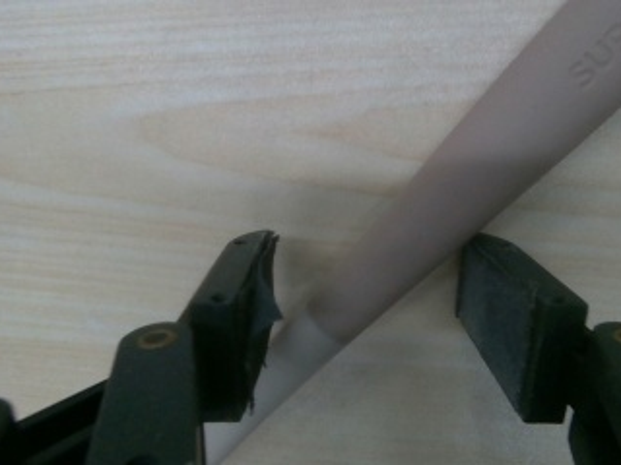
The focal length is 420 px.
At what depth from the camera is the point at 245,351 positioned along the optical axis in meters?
0.076

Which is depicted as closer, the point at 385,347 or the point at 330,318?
the point at 330,318

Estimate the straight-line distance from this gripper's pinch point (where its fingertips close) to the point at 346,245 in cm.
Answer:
0.7

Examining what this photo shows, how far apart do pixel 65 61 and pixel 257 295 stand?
9.1 cm

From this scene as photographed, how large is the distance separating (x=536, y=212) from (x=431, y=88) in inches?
1.64

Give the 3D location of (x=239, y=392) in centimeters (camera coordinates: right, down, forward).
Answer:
(-1.2, 2.8, 7.3)

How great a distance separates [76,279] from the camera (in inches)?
5.18

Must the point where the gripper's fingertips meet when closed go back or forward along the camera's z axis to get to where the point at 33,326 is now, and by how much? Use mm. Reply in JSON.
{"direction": "forward", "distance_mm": 25}

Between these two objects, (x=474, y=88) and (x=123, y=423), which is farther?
(x=474, y=88)

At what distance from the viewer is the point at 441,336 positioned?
117 millimetres

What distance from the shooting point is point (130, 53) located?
116 mm

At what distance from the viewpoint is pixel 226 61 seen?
0.365 feet

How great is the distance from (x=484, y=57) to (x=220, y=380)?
95mm

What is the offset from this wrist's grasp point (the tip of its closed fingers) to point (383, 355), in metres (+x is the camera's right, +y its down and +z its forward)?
(0.008, 0.027, 0.008)

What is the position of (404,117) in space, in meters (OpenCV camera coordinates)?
(0.024, -0.030, 0.107)

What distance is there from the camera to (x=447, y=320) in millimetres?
114

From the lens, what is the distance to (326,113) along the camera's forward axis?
110 millimetres

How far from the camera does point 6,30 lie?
0.120m

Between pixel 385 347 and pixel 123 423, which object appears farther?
pixel 385 347

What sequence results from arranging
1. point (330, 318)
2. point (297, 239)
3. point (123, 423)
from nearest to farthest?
point (123, 423), point (330, 318), point (297, 239)

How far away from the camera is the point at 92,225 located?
12.7 cm

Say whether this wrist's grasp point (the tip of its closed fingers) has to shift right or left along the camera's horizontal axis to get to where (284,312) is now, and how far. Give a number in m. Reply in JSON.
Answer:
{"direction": "left", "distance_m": 0.020}

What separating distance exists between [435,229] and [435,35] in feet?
0.172

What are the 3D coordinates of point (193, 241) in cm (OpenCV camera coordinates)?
(-3.4, 0.3, 12.3)

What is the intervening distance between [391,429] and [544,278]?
0.241 feet

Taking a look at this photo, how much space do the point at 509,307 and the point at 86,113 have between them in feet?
0.392

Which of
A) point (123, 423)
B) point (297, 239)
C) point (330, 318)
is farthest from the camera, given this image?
point (297, 239)
